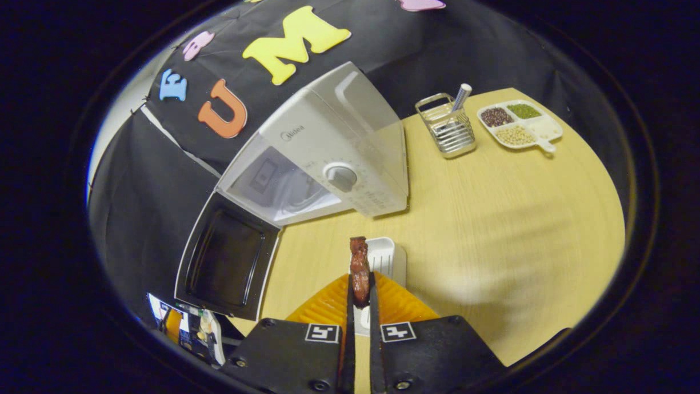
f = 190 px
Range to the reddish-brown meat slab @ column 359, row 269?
~12.3 cm
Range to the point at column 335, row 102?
~18.3 cm
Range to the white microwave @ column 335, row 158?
~20.7 cm
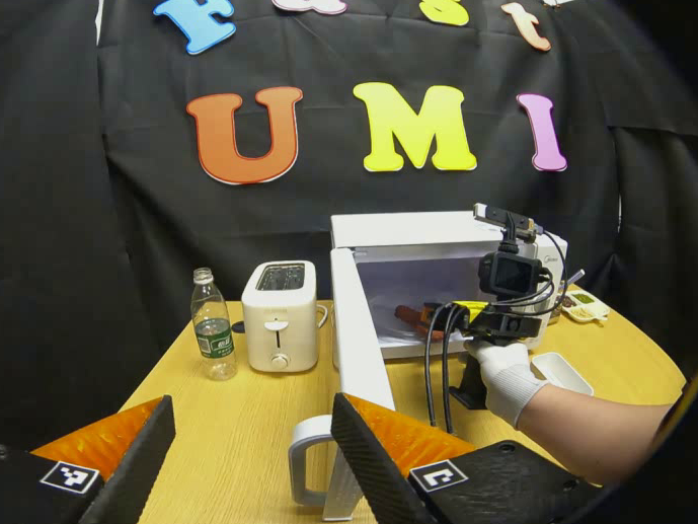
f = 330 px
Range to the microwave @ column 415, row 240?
~47.9 cm
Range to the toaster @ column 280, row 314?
~48.0 cm
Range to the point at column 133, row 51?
~57.2 cm
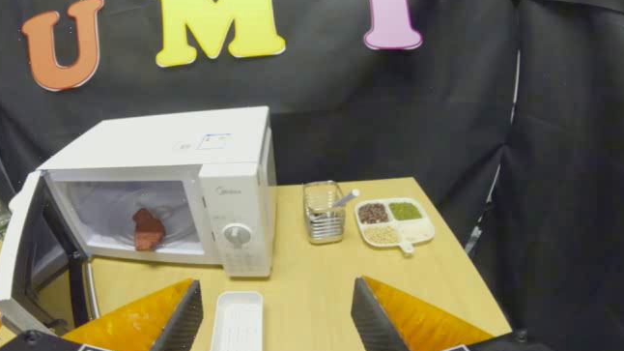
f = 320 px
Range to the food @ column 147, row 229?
~55.5 cm
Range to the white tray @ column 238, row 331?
~40.7 cm
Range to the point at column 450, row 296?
~46.7 cm
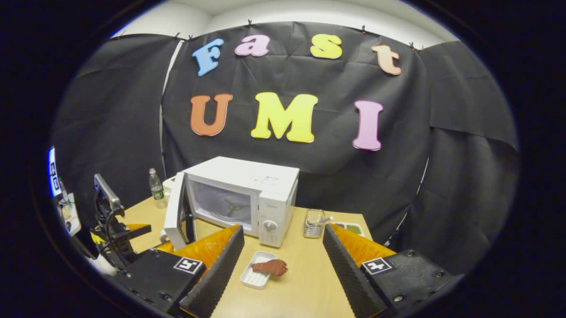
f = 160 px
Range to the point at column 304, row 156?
~86.9 cm
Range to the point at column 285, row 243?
~51.4 cm
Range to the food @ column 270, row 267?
~32.4 cm
